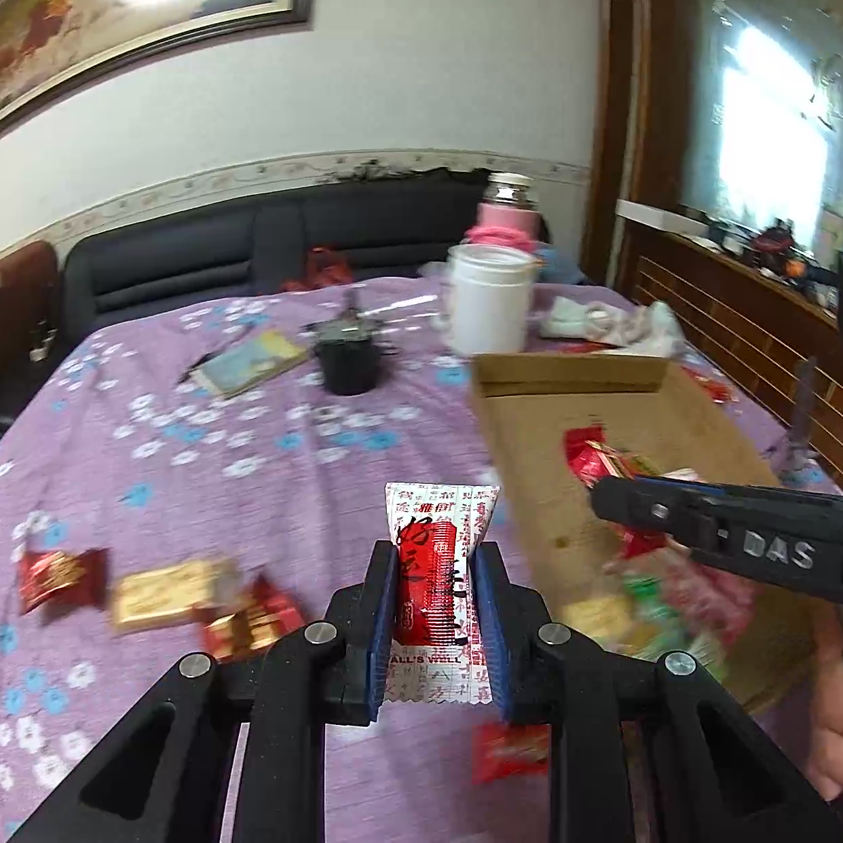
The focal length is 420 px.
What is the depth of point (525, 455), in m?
0.299
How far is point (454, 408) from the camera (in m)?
0.345
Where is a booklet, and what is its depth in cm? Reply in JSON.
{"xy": [256, 363], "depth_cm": 39.7}
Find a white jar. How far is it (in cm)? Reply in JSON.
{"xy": [491, 298], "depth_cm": 38.0}
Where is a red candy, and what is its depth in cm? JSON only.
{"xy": [508, 750], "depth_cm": 14.1}
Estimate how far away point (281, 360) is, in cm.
40.1
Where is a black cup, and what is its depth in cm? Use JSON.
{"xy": [348, 363], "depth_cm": 35.0}
